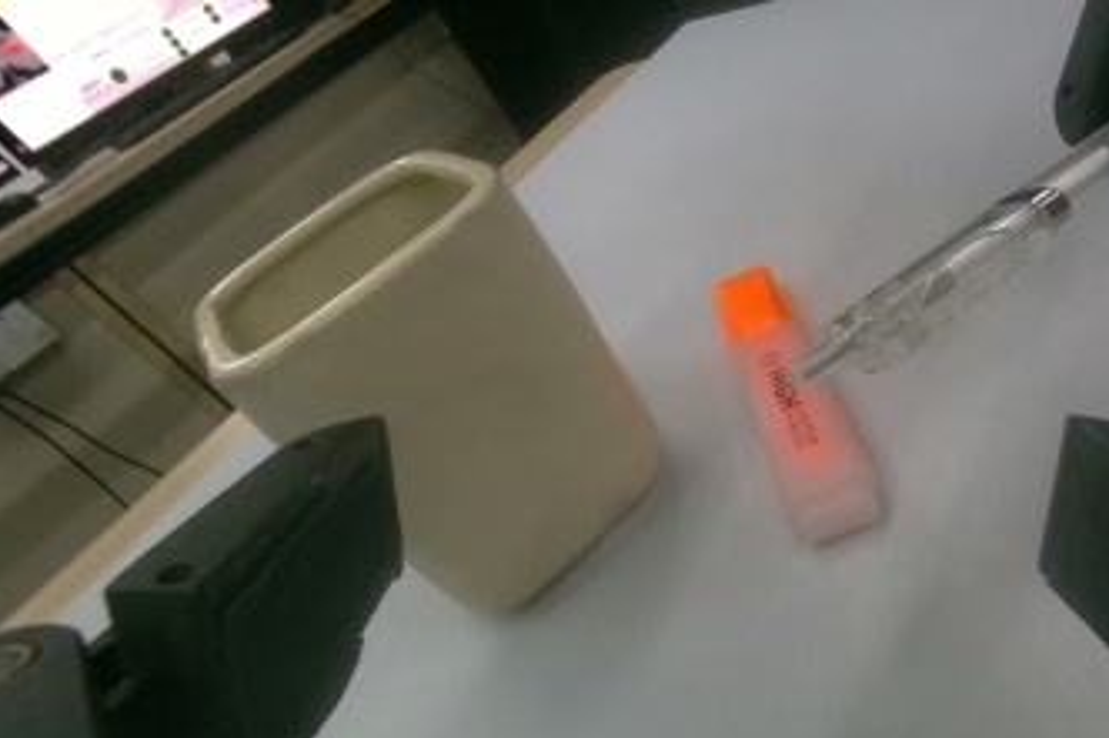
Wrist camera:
**What width must the gripper clear to close on the orange highlighter?**
24 mm.

**closer one? the monitor / the orange highlighter**
The orange highlighter.

**What's the depth of the cream square cup in this frame?**
168 mm.

